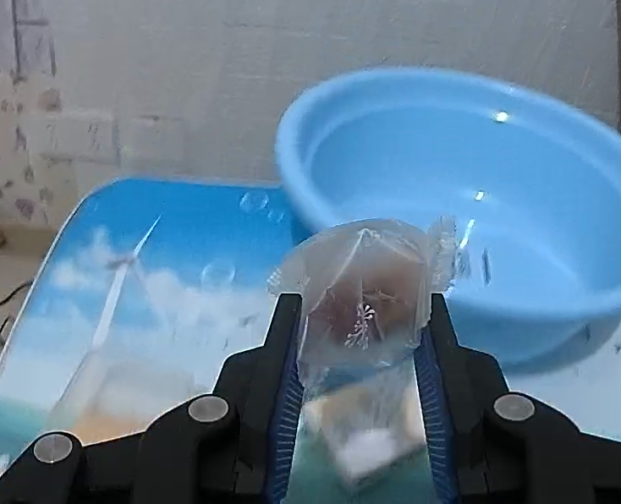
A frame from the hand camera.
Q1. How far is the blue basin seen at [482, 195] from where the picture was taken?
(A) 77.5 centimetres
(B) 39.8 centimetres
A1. B

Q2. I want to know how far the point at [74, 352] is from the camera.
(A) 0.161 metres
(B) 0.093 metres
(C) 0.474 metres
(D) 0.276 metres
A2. D

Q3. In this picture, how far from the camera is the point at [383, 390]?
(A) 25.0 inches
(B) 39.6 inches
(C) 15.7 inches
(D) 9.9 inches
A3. D

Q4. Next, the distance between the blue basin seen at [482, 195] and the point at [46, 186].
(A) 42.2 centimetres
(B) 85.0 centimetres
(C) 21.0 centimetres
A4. B

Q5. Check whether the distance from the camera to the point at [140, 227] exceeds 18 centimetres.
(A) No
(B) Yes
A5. B

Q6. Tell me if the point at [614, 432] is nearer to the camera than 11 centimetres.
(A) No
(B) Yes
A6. A

